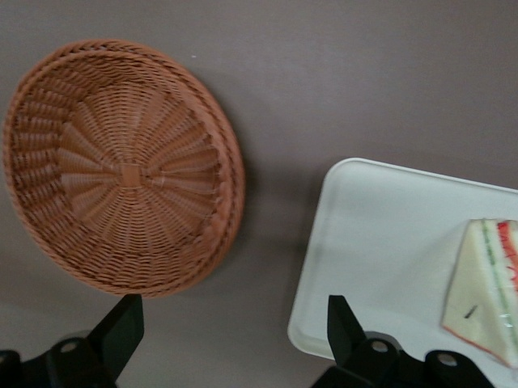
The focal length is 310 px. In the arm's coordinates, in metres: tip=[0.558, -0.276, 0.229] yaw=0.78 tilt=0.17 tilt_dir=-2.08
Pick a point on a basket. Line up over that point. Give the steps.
Basket: at (122, 169)
Where the gripper would land: (279, 202)
Gap right in the image ≈ -0.194 m
Gap up in the image ≈ 0.040 m
Image right, in the arm's axes = (cos(yaw), sin(yaw)) = (cos(0.78), sin(0.78)) = (0.711, 0.703)
Image up, in the arm's axes = (-sin(yaw), cos(yaw)) = (-0.703, 0.711)
Move = gap right · image right + gap up · image up = -0.194 · (0.711, 0.703) + 0.040 · (-0.703, 0.711) = (-0.166, -0.108) m
New position = tip + move = (0.558, -0.276) + (-0.166, -0.108) = (0.392, -0.384) m
Distance to move = √((-0.166)² + (-0.108)²) = 0.198 m
Lined up to begin with (within 0.02 m)? 0.198 ≥ 0.02, so no
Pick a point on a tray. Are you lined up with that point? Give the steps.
Tray: at (380, 259)
Where the gripper would land: (279, 202)
Gap right in the image ≈ 0.124 m
Gap up in the image ≈ -0.068 m
Image right, in the arm's axes = (cos(yaw), sin(yaw)) = (cos(0.78), sin(0.78)) = (0.711, 0.703)
Image up, in the arm's axes = (-sin(yaw), cos(yaw)) = (-0.703, 0.711)
Move = gap right · image right + gap up · image up = 0.124 · (0.711, 0.703) + (-0.068) · (-0.703, 0.711) = (0.136, 0.039) m
New position = tip + move = (0.558, -0.276) + (0.136, 0.039) = (0.694, -0.237) m
Distance to move = √(0.136² + 0.039²) = 0.141 m
Lined up (within 0.02 m)? 0.141 ≥ 0.02, so no
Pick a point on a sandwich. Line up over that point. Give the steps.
Sandwich: at (486, 291)
Where the gripper would land: (279, 202)
Gap right in the image ≈ 0.224 m
Gap up in the image ≈ -0.084 m
Image right, in the arm's axes = (cos(yaw), sin(yaw)) = (cos(0.78), sin(0.78)) = (0.711, 0.703)
Image up, in the arm's axes = (-sin(yaw), cos(yaw)) = (-0.703, 0.711)
Move = gap right · image right + gap up · image up = 0.224 · (0.711, 0.703) + (-0.084) · (-0.703, 0.711) = (0.218, 0.098) m
New position = tip + move = (0.558, -0.276) + (0.218, 0.098) = (0.776, -0.178) m
Distance to move = √(0.218² + 0.098²) = 0.239 m
Lined up to begin with (within 0.02 m)? 0.239 ≥ 0.02, so no
